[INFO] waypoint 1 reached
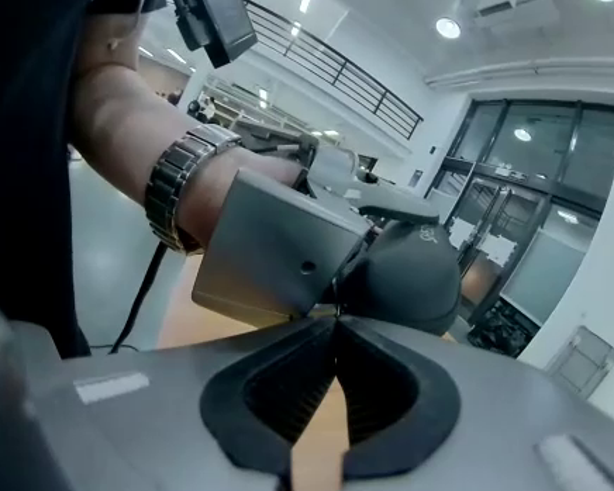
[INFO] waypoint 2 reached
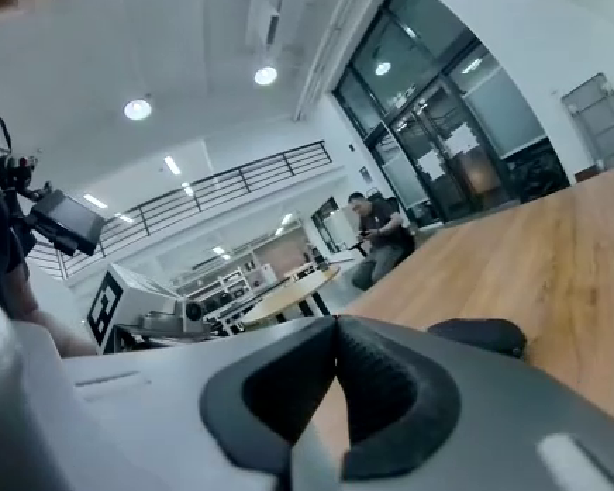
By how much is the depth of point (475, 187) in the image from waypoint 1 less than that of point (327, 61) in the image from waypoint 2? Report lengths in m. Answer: 0.56 m
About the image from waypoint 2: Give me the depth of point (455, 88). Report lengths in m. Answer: approximately 2.25 m
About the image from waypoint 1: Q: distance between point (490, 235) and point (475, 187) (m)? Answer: approximately 1.02 m
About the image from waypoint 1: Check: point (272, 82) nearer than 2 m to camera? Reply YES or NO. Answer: NO
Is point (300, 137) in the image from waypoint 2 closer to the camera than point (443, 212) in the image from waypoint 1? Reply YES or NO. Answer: NO
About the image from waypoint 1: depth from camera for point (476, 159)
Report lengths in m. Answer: approximately 3.16 m
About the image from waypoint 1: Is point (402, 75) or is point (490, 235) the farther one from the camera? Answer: point (402, 75)
